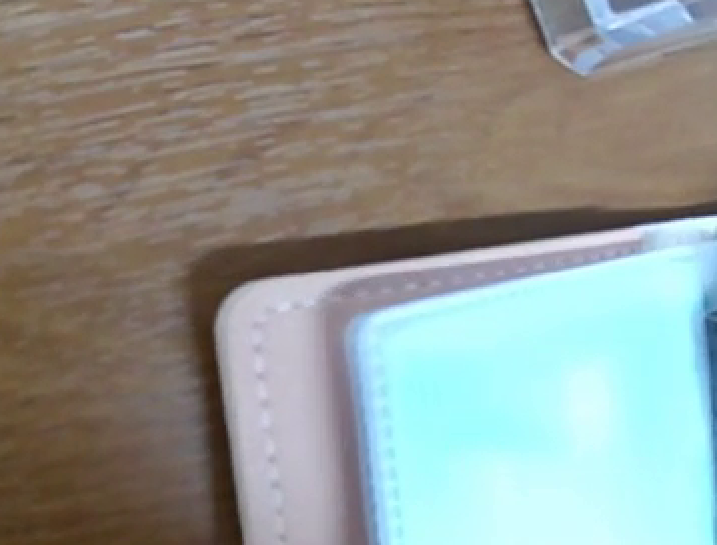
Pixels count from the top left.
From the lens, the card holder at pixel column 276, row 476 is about 87 mm away.
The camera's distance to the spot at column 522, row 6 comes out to 104 mm.
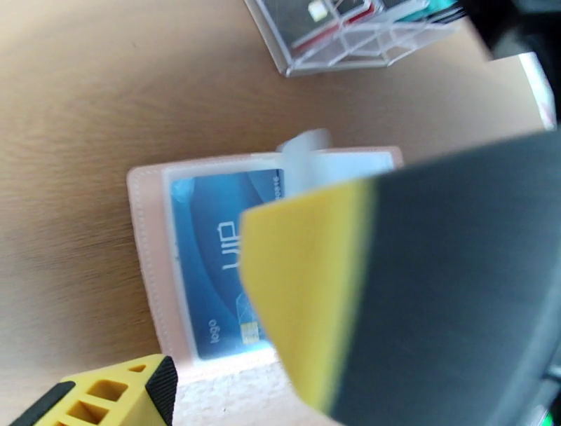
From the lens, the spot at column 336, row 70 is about 164 mm away.
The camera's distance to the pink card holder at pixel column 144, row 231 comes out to 127 mm.
